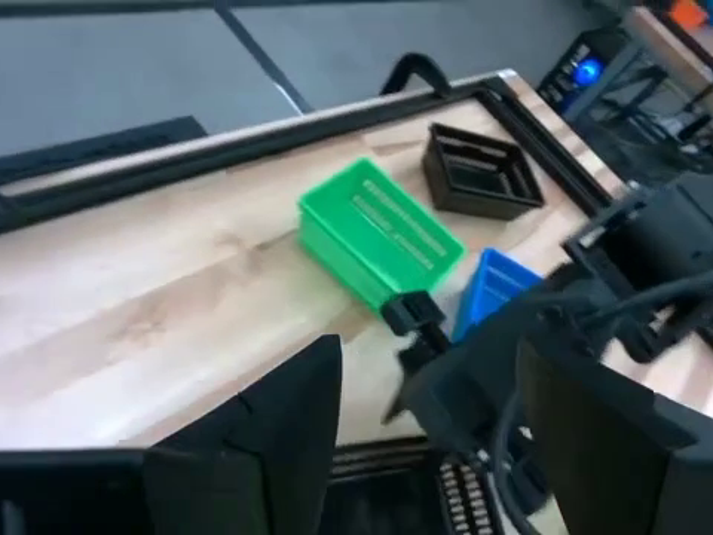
More than 0.5 m between the camera and the spot at x=597, y=173?
=> yes
Of the spot at x=60, y=116 and the spot at x=563, y=455, which one is farther from the camera?
=> the spot at x=60, y=116
Based on this photo, what's the distance between the spot at x=110, y=251 and the spot at x=413, y=40? I need it in m.
=> 2.64 m
When you look at this picture and think about how far things are from the camera, which would you say is nearer, the spot at x=648, y=147 or the spot at x=366, y=91?
=> the spot at x=366, y=91
Am I right that the spot at x=110, y=251 is closer to the camera than the spot at x=413, y=40, or not?
=> yes
